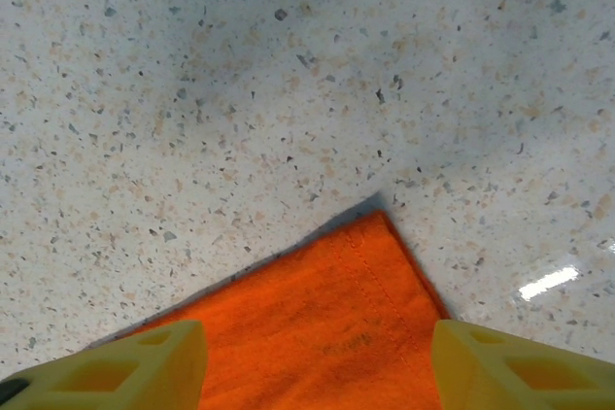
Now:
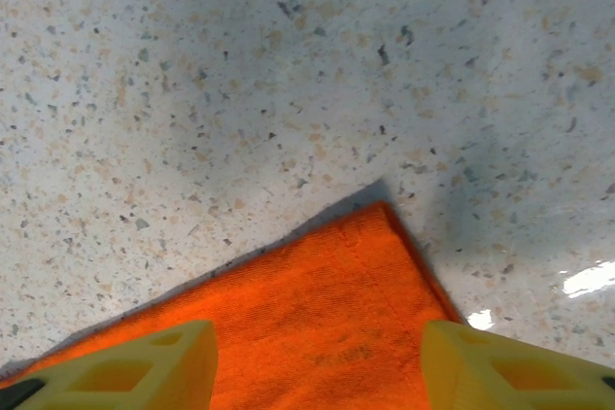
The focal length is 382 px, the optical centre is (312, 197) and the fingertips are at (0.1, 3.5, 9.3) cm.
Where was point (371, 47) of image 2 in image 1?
[370, 90]
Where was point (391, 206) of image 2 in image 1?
[387, 214]
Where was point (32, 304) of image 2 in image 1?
[53, 316]
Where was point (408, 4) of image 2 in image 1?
[398, 59]
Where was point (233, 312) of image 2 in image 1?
[251, 311]
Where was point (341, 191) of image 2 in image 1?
[346, 202]
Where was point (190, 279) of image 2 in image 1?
[212, 284]
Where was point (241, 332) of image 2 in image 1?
[257, 329]
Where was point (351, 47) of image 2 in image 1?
[355, 90]
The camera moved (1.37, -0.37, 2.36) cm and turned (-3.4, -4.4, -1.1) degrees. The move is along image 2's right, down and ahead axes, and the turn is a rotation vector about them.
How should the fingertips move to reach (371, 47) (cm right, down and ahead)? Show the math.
Match in image 1: (370, 90)
Lens distortion: small
Corrected for the turn = (370, 90) rotated by (3.4, 4.4, 1.1) degrees = (404, 65)
Shift in x = 404 - 371 = 33 px
Pixels from centre = 404 - 312 = 92 px
Depth = (focal length * move right - pixels from centre * move ahead) / shift = (382 * 1.37 - 92 * 2.36) / 33 = (523.34 - 217.12) / 33 = 306.22 / 33 = 9.3 cm
Right of the camera = (x - centre x) * depth / focal length = (371 - 312) * 9.3 / 382 = 1.4 cm
Down from the camera = (y - centre y) * depth / focal length = (47 - 197) * 9.3 / 382 = -3.7 cm
Offset = (right, down, depth) - fingertips = (1.4, -3.7, 9.3) - (0.1, 3.5, 9.3) = (1.3, -7.2, 0.0) cm
Between the fingers? no
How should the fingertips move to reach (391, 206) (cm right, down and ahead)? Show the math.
Match in image 1: (387, 214)
Lens distortion: small
Corrected for the turn = (387, 214) rotated by (3.4, 4.4, 1.1) degrees = (418, 193)
Shift in x = 418 - 391 = 27 px
Pixels from centre = 418 - 312 = 106 px
Depth = (focal length * move right - pixels from centre * move ahead) / shift = (382 * 1.37 - 106 * 2.36) / 27 = (523.34 - 250.16) / 27 = 273.18 / 27 = 10.1 cm
Right of the camera = (x - centre x) * depth / focal length = (391 - 312) * 10.1 / 382 = 2.1 cm
Down from the camera = (y - centre y) * depth / focal length = (206 - 197) * 10.1 / 382 = 0.2 cm
Offset = (right, down, depth) - fingertips = (2.1, 0.2, 10.1) - (0.1, 3.5, 9.3) = (2.0, -3.3, 0.8) cm
Between the fingers? no
